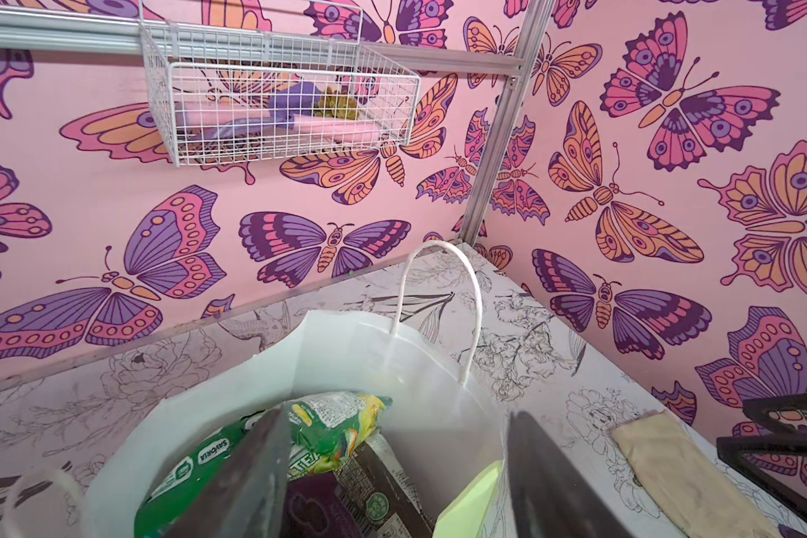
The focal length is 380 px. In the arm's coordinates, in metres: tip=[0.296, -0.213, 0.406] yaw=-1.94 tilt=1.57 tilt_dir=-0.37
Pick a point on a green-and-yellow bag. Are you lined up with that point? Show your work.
Green-and-yellow bag: pixel (328, 422)
Spot straight below the gripper: below the picture
Gap right in the picture ≈ -0.021 m
Gap up in the picture ≈ 0.113 m
Picture right, in the arm's axes = (cos(yaw), sin(yaw)) = (cos(-1.94), sin(-1.94)) = (-0.361, -0.933)
Picture up, in the arm's axes = (-sin(yaw), cos(yaw)) = (0.933, -0.361)
Move = gap right × picture right + gap up × picture up = -0.021 × (-0.361, -0.933) + 0.113 × (0.933, -0.361) = (0.113, -0.021) m
New position = tip + move = (0.296, -0.213) + (0.113, -0.021) = (0.409, -0.234) m
Length of the move = √(0.113² + (-0.021)²) = 0.115 m
Lined up (within 0.02 m)? 0.115 ≥ 0.02, so no
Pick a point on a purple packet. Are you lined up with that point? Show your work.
Purple packet: pixel (311, 508)
Spot straight below the gripper: below the picture
Gap right in the picture ≈ -0.026 m
Gap up in the picture ≈ 0.114 m
Picture right, in the arm's axes = (cos(yaw), sin(yaw)) = (cos(-1.94), sin(-1.94)) = (-0.361, -0.933)
Picture up, in the arm's axes = (-sin(yaw), cos(yaw)) = (0.933, -0.361)
Move = gap right × picture right + gap up × picture up = -0.026 × (-0.361, -0.933) + 0.114 × (0.933, -0.361) = (0.116, -0.017) m
New position = tip + move = (0.296, -0.213) + (0.116, -0.017) = (0.412, -0.230) m
Length of the move = √(0.116² + (-0.017)²) = 0.117 m
Lined up (within 0.02 m)? 0.117 ≥ 0.02, so no
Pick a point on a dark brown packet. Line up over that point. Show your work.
Dark brown packet: pixel (380, 485)
Spot straight below the gripper: below the picture
Gap right in the picture ≈ 0.024 m
Gap up in the picture ≈ 0.110 m
Picture right, in the arm's axes = (cos(yaw), sin(yaw)) = (cos(-1.94), sin(-1.94)) = (-0.361, -0.933)
Picture up, in the arm's axes = (-sin(yaw), cos(yaw)) = (0.933, -0.361)
Move = gap right × picture right + gap up × picture up = 0.024 × (-0.361, -0.933) + 0.110 × (0.933, -0.361) = (0.094, -0.062) m
New position = tip + move = (0.296, -0.213) + (0.094, -0.062) = (0.390, -0.275) m
Length of the move = √(0.094² + (-0.062)²) = 0.113 m
Lined up before the move (within 0.02 m)? 0.113 ≥ 0.02, so no
